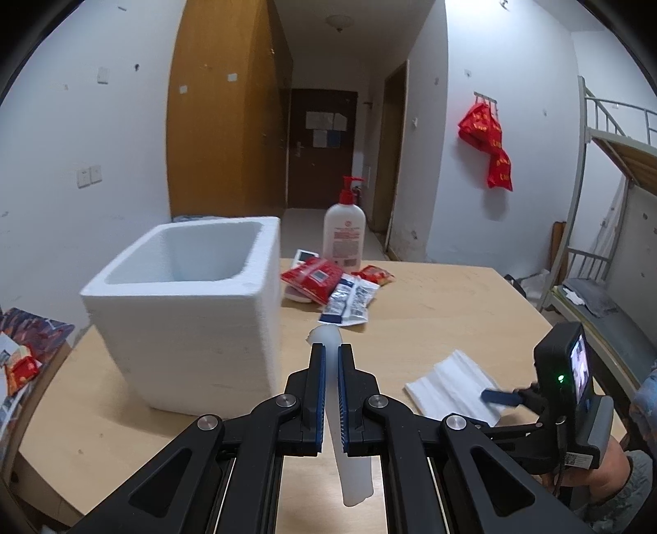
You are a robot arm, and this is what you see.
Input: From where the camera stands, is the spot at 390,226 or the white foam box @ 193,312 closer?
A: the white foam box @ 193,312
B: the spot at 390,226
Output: A
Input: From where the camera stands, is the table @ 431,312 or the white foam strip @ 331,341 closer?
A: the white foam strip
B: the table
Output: A
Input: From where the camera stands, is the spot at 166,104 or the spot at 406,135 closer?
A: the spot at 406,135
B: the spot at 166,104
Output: B
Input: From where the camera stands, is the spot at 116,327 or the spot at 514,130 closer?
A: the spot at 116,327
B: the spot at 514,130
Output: A
